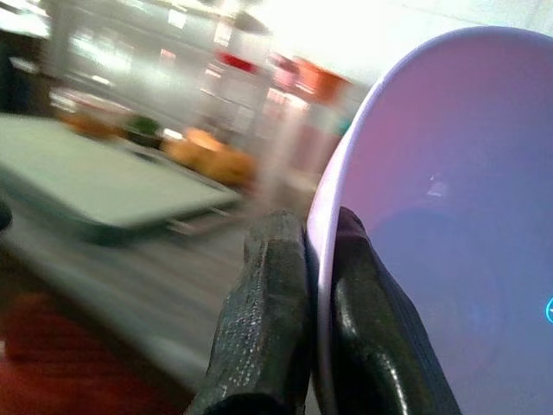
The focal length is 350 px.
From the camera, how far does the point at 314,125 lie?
512 millimetres

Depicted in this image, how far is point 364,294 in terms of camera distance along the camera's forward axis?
0.06 meters

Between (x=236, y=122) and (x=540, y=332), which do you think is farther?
(x=236, y=122)

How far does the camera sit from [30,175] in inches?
15.55

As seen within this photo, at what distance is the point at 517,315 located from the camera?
136mm

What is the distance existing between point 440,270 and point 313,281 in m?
0.09

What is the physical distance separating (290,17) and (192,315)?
860mm

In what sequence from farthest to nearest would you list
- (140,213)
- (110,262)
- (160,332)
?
(140,213) > (110,262) > (160,332)

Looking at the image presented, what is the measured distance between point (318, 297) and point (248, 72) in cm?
93.8

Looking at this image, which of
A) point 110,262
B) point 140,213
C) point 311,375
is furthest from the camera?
point 140,213

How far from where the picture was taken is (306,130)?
1.682 feet

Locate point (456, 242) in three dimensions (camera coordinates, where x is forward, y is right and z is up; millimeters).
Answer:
(135, 70, -15)

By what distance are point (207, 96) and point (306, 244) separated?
94.9 cm

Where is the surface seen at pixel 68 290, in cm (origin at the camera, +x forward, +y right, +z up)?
(29.8, -17.7, -7.5)

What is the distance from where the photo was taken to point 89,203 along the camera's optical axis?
38.2 centimetres

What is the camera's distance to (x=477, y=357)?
13.3 cm

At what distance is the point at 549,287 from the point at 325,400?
0.397 ft

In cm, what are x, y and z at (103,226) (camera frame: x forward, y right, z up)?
(35.2, -17.4, -2.4)

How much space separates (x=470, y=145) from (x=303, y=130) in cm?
39.8

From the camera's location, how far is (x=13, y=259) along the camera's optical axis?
1.061 feet

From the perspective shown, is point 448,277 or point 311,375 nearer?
point 311,375

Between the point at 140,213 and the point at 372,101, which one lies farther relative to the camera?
the point at 140,213

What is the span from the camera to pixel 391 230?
131mm
